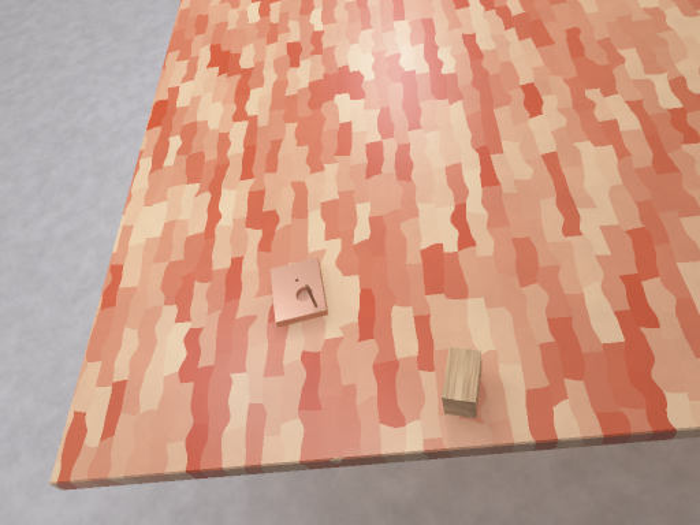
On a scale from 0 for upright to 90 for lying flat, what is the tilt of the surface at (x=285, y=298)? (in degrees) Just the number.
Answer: 90
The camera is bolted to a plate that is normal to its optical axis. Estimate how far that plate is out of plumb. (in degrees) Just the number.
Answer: 53
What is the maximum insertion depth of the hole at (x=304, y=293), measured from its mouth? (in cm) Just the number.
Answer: 0.9
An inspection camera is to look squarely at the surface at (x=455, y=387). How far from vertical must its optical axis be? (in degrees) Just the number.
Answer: 0
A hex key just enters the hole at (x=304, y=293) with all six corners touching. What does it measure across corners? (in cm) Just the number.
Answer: 2.3
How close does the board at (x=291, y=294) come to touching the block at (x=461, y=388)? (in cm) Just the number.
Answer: 17.3
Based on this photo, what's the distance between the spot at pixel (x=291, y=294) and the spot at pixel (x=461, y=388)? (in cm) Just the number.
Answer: 26.7
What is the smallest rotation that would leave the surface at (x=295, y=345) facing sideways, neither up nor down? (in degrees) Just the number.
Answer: 90
